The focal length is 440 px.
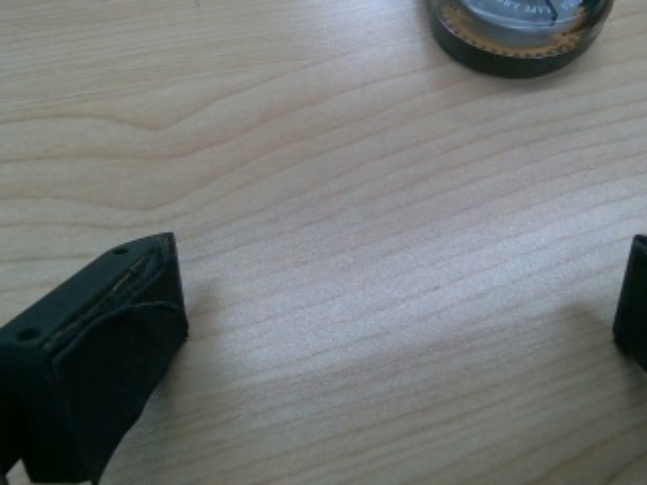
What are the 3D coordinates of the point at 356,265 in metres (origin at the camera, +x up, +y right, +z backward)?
(-0.005, 0.008, -0.102)

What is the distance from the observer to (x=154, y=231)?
4.31 inches

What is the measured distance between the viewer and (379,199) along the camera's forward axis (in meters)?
0.109

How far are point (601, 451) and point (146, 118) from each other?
135 millimetres

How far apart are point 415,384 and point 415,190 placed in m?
0.047

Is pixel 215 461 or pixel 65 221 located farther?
pixel 65 221

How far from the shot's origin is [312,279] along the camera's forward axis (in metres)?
0.101

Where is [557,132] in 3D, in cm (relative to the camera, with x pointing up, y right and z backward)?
(3.0, 6.3, -11.3)

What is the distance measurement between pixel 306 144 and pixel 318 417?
2.66 inches

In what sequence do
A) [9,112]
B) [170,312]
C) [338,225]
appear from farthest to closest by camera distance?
1. [9,112]
2. [338,225]
3. [170,312]

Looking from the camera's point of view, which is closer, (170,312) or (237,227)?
(170,312)

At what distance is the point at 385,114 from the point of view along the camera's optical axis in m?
0.119

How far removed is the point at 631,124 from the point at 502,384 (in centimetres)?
8.1

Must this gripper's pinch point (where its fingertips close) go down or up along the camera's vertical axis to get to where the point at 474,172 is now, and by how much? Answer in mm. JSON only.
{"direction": "up", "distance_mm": 20}

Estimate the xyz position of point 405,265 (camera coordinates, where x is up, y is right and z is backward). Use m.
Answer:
(-0.005, 0.019, -0.101)

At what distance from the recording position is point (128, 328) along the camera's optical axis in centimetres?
7.0

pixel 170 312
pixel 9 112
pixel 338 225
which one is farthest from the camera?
pixel 9 112

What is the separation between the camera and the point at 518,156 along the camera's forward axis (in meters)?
0.111

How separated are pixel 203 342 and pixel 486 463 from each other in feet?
0.207

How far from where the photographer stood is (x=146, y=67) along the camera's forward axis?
13.2 centimetres

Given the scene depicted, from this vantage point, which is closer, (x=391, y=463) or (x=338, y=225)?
(x=391, y=463)

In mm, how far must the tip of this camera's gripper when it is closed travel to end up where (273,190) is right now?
34

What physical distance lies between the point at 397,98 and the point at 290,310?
66 millimetres

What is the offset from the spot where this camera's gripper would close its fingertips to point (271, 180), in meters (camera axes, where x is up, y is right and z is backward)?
(0.018, -0.031, -0.002)

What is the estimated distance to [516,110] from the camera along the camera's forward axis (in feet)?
0.384

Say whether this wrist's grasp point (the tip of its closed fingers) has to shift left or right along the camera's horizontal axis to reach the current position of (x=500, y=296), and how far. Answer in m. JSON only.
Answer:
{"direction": "right", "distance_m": 0.022}

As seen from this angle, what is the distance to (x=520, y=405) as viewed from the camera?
0.284 ft
